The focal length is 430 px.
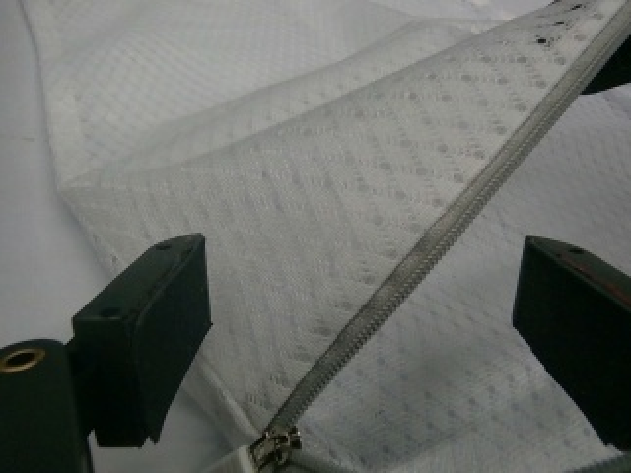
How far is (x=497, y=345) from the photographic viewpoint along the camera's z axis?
4.86 inches

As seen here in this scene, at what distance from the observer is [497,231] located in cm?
15.5

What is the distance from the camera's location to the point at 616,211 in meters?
0.171

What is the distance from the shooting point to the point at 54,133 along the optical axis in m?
0.169

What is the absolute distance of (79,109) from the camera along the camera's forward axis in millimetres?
179

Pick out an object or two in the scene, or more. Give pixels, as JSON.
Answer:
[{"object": "zipper", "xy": [456, 223]}]

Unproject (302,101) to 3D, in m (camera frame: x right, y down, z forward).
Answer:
(-0.006, -0.061, 0.194)

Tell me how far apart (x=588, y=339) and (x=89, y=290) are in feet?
0.412

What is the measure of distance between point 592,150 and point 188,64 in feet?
0.640

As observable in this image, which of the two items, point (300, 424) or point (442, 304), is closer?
point (300, 424)

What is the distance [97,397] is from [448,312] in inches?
3.84

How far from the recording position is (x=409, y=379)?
0.380ft

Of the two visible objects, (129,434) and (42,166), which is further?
(42,166)

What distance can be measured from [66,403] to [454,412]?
93mm

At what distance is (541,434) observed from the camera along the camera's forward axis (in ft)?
0.359

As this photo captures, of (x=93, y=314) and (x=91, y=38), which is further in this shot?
(x=91, y=38)

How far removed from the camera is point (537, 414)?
0.369ft

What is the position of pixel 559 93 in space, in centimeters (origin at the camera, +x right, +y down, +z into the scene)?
(5.9, -3.5, 10.3)
